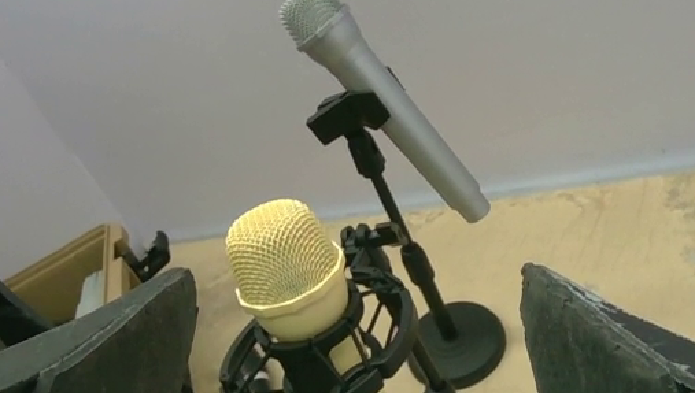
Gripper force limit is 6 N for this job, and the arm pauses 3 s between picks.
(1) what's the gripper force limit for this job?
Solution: The gripper force limit is 6 N.
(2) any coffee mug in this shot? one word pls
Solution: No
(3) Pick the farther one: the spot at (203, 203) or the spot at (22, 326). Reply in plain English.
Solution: Looks like the spot at (203, 203).
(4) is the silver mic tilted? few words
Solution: Yes, it's tilted
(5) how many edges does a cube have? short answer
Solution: 12 edges
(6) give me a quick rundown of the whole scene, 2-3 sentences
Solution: Two microphones stand on a beige surface in front of a plain pale wall: a silver handheld one on a black stand with a round base, and a cream one in a black cradle. An open tan box sits at the left. Dark gripper fingers show at the lower left and right edges.
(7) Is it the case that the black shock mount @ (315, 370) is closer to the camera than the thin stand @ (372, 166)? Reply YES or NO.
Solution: YES
